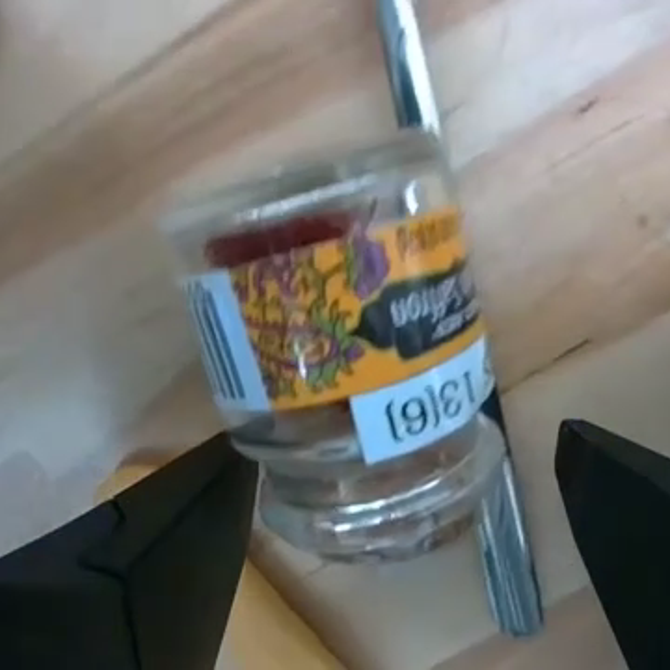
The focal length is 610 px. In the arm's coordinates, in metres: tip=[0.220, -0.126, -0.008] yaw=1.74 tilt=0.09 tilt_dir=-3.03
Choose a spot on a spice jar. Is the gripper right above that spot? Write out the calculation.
Spice jar: pixel (332, 296)
Spot straight below the gripper: (411, 445)
Offset right in the picture ≈ -0.013 m
Offset up in the picture ≈ 0.034 m
Picture right, in the arm's axes = (cos(yaw), sin(yaw)) = (cos(1.74), sin(1.74)) = (-0.168, 0.986)
Picture up, in the arm's axes = (-sin(yaw), cos(yaw)) = (-0.986, -0.168)
Move = offset right × picture right + offset up × picture up = -0.013 × (-0.168, 0.986) + 0.034 × (-0.986, -0.168) = (-0.031, -0.019) m
New position = tip + move = (0.220, -0.126) + (-0.031, -0.019) = (0.189, -0.145) m
Length of the move = √((-0.031)² + (-0.019)²) = 0.036 m
Lined up (within 0.02 m)? 0.036 ≥ 0.02, so no
